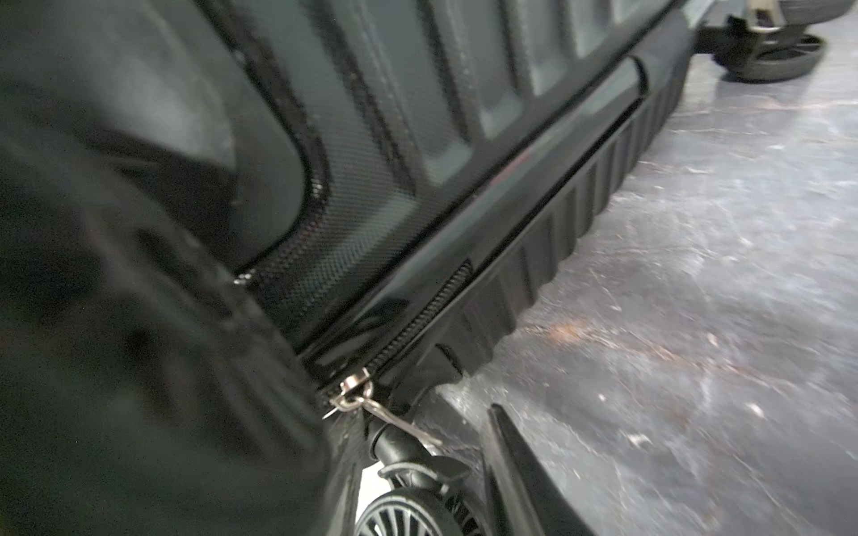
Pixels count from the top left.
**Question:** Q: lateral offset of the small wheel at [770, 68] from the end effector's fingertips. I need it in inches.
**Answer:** 9.7 in to the right, approximately.

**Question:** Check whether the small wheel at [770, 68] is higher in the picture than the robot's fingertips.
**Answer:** Yes.

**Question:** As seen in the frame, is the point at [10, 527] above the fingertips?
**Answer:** No.

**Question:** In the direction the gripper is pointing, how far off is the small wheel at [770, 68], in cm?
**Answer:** 18.8 cm ahead.

